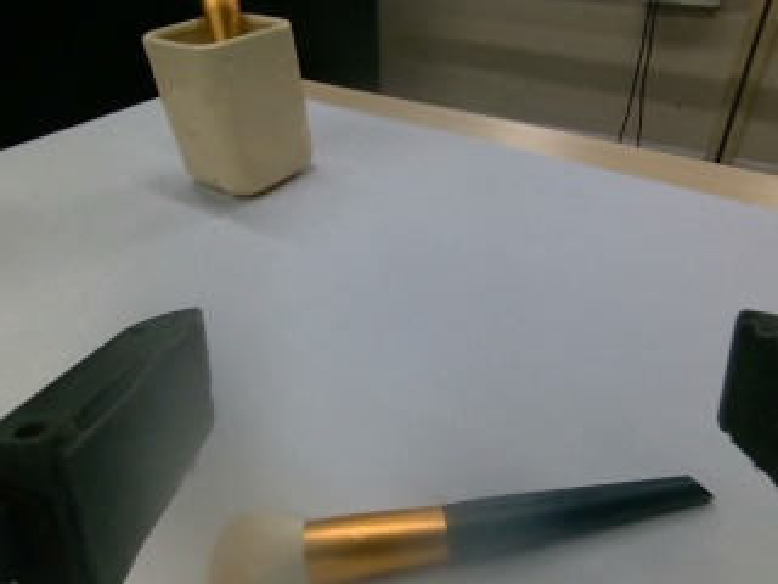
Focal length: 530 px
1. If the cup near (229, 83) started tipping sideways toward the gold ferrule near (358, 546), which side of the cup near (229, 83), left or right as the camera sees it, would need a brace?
right
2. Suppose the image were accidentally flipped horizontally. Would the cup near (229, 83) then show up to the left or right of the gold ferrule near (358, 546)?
right
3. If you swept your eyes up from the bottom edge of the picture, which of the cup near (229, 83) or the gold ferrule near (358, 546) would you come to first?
the gold ferrule
